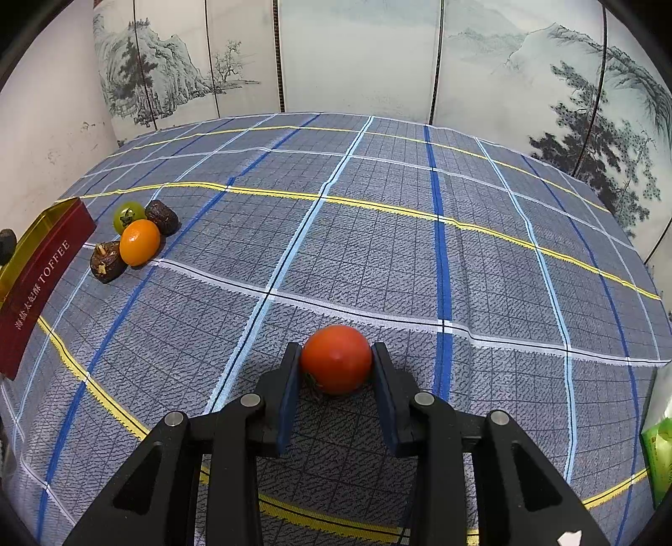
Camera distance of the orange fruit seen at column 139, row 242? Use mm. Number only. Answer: 157
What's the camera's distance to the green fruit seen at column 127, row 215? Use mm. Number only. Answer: 178
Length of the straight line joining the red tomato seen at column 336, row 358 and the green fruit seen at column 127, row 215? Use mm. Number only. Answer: 229
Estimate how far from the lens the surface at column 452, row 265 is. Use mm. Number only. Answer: 167
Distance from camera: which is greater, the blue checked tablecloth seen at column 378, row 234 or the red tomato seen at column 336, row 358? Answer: blue checked tablecloth
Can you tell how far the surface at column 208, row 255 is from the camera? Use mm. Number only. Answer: 175
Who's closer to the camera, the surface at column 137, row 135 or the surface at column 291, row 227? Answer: surface at column 291, row 227
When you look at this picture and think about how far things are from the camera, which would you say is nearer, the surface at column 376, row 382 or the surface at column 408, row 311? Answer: surface at column 376, row 382
